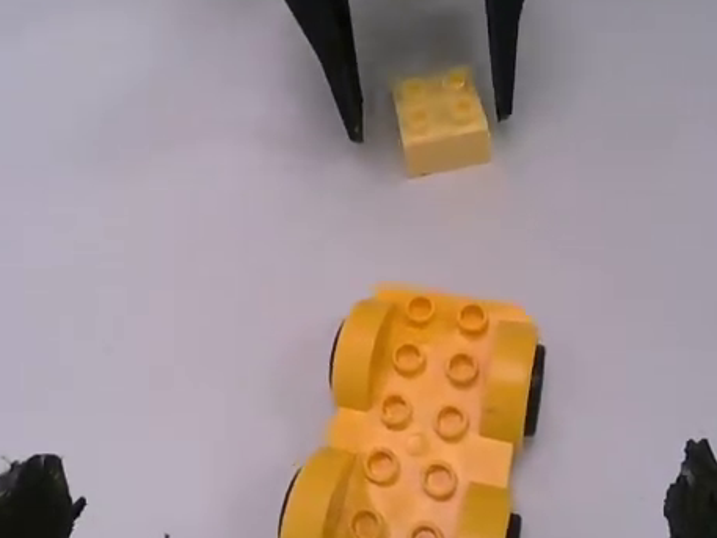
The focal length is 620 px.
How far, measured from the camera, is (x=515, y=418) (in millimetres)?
162

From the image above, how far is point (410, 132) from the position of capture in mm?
230

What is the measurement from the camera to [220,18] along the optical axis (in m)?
0.323

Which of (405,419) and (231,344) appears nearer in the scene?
(405,419)

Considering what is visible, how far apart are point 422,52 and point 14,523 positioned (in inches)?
9.79

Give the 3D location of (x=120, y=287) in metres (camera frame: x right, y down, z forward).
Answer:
(-0.095, 0.008, 0.245)

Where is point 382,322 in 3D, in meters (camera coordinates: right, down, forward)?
(0.007, 0.016, 0.180)

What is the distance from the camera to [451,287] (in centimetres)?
21.5

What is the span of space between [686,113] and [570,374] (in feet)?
0.383

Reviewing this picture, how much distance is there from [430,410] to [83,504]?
0.121m

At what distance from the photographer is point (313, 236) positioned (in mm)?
238

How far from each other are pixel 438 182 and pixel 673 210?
0.277 feet

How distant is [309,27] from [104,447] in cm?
16.3

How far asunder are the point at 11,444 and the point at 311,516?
13.0cm

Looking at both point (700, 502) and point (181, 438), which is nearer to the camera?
point (700, 502)

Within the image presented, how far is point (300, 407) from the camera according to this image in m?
0.204

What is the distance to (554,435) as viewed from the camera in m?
0.182

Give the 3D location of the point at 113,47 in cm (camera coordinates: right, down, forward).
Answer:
(-13.2, -11.9, 33.0)

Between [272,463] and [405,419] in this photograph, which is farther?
[272,463]

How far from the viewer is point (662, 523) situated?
165 mm

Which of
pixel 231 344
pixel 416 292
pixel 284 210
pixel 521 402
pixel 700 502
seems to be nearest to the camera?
pixel 700 502

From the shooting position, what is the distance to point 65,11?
35.9 cm

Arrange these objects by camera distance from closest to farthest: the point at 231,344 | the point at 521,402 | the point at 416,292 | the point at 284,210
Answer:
the point at 521,402, the point at 416,292, the point at 231,344, the point at 284,210
